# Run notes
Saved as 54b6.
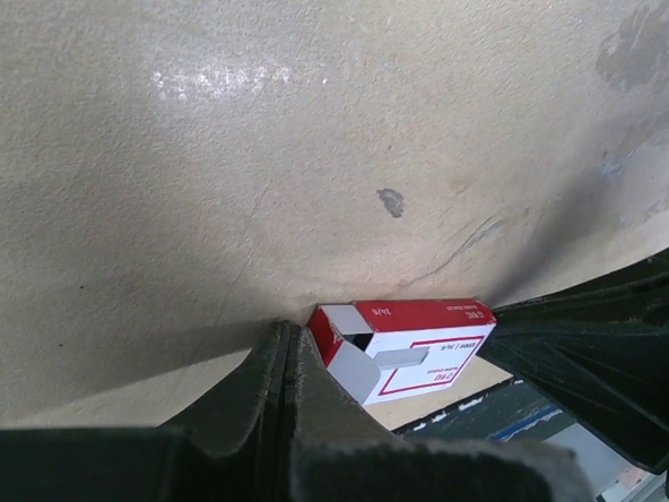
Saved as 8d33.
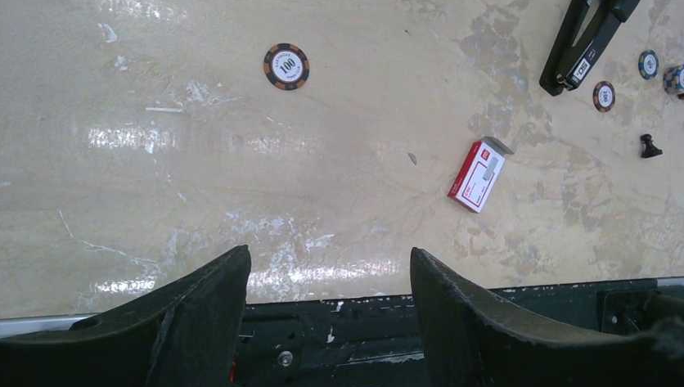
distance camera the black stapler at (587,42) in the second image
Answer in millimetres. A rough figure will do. Around 377 millimeters.
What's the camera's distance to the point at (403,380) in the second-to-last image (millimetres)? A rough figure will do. Around 177 millimeters.
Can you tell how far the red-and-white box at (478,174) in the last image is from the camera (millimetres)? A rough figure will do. About 368 millimeters from the camera.
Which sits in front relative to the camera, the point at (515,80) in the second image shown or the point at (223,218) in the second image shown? The point at (223,218) in the second image shown is closer to the camera.
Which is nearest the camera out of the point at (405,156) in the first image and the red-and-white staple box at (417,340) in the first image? The point at (405,156) in the first image is in front.
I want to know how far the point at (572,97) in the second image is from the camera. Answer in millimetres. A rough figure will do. 431 millimeters from the camera.
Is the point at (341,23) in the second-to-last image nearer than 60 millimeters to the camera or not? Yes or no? No
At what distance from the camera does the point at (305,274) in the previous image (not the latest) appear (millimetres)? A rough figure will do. The camera is 140 millimeters from the point at (305,274) in the previous image (not the latest).
